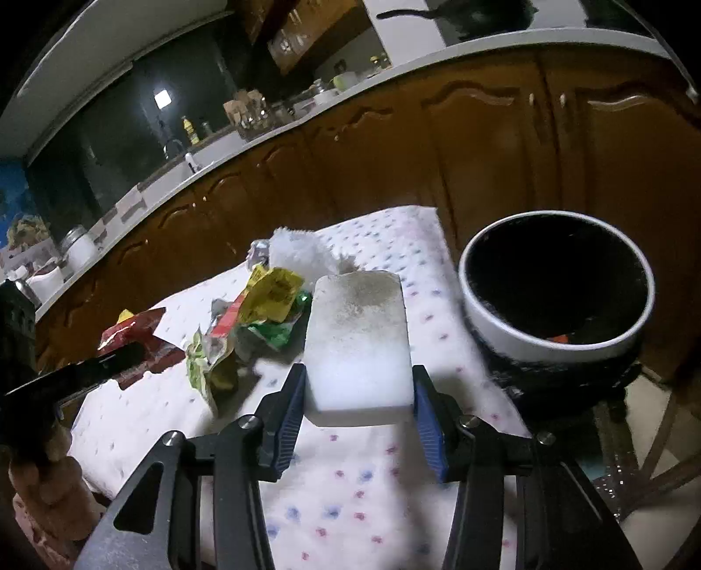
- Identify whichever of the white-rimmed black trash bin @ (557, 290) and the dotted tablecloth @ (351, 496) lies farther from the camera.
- the white-rimmed black trash bin
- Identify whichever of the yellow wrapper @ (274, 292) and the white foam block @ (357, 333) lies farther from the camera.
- the yellow wrapper
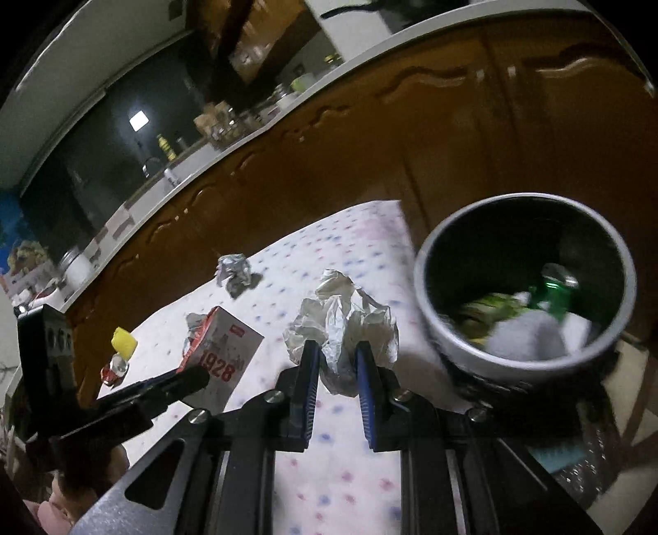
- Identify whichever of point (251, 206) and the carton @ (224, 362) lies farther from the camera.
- point (251, 206)
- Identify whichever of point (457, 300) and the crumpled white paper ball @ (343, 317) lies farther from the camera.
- point (457, 300)
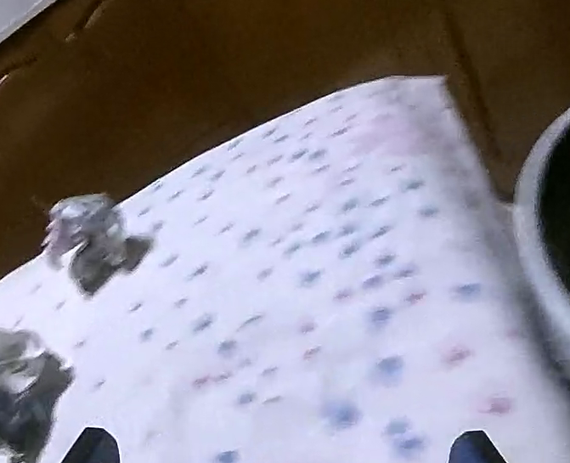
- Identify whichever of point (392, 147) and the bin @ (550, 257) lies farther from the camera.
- point (392, 147)
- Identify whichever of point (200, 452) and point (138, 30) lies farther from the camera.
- point (138, 30)
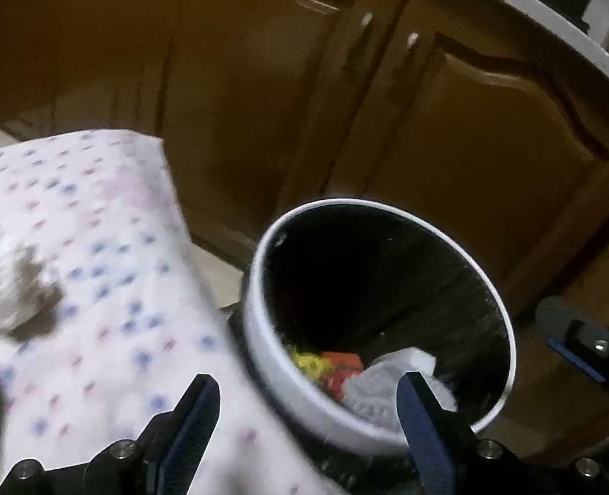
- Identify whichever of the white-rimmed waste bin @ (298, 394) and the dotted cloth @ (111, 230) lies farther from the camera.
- the dotted cloth
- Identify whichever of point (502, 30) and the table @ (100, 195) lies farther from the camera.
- point (502, 30)
